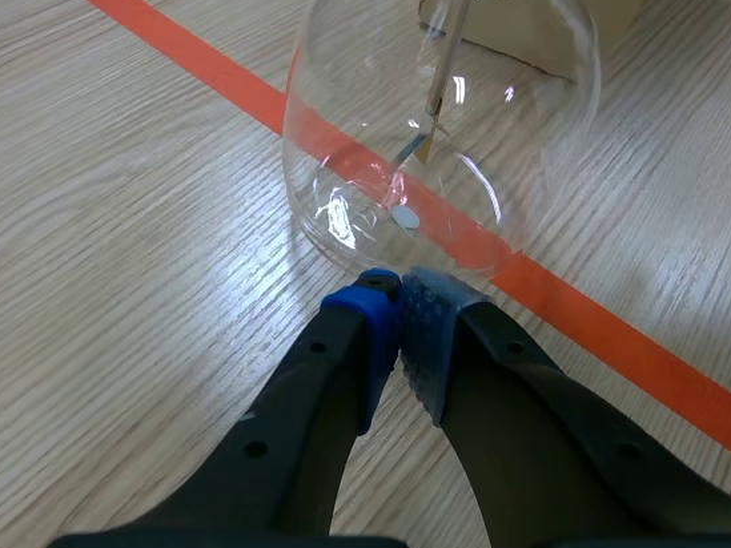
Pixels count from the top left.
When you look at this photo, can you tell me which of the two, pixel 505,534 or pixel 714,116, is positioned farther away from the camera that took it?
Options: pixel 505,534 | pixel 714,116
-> pixel 714,116
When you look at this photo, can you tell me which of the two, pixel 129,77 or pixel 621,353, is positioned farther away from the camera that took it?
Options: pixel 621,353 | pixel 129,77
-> pixel 129,77
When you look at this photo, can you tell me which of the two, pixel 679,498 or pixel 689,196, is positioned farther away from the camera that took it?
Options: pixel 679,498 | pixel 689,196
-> pixel 689,196
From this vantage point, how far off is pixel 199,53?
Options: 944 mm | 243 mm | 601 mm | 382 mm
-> 243 mm
